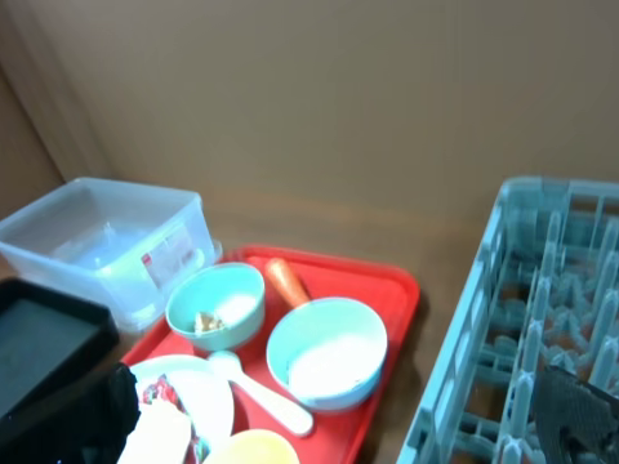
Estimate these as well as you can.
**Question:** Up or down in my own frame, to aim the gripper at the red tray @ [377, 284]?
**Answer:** It's down.

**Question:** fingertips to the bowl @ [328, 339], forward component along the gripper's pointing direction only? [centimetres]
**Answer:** Still 29.9 centimetres.

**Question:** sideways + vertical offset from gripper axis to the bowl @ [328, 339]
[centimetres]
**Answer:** Move 0.8 centimetres to the left and 23.0 centimetres down.

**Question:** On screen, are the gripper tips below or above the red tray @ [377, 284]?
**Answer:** The gripper tips appear below the red tray @ [377, 284] in the picture.

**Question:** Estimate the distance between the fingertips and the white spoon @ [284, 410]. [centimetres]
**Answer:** Something like 34.2 centimetres.

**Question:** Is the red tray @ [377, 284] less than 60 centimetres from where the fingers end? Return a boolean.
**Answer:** true

